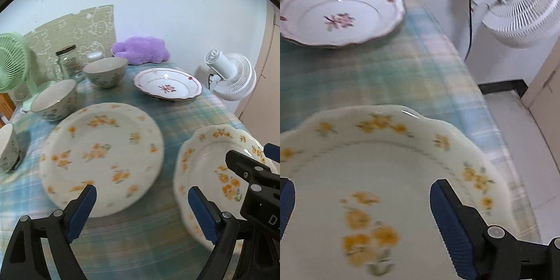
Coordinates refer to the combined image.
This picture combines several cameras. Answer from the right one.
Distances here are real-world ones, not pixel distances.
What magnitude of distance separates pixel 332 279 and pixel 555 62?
3.975 feet

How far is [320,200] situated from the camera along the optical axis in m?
0.18

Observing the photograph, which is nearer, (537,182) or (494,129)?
(494,129)

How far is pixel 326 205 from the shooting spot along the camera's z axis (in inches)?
6.95

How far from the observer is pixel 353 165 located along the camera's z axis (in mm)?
193

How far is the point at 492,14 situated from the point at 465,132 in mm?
455

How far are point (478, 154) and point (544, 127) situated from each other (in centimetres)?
119.2

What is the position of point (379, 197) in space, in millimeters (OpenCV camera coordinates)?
(-31, 46, 189)

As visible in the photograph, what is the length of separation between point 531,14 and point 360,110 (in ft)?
1.58

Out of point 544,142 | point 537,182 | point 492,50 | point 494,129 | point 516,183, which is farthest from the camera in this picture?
point 544,142

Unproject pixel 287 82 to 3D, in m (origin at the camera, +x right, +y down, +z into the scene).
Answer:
(-0.145, -0.064, 0.237)

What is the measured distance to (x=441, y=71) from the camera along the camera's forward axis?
0.922ft

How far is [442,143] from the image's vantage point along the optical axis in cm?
20.1

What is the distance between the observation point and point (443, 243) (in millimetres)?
181

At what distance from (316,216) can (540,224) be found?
3.651ft

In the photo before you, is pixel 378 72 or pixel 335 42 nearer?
pixel 335 42

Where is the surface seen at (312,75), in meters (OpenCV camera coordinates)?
(-0.119, -0.072, 0.246)

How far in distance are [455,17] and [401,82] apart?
0.61 metres

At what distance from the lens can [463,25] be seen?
792 mm

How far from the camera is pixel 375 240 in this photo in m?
0.17

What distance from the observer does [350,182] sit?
0.19 m

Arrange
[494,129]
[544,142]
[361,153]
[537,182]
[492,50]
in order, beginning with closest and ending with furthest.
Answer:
[361,153] < [494,129] < [492,50] < [537,182] < [544,142]

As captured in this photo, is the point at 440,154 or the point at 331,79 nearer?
the point at 440,154
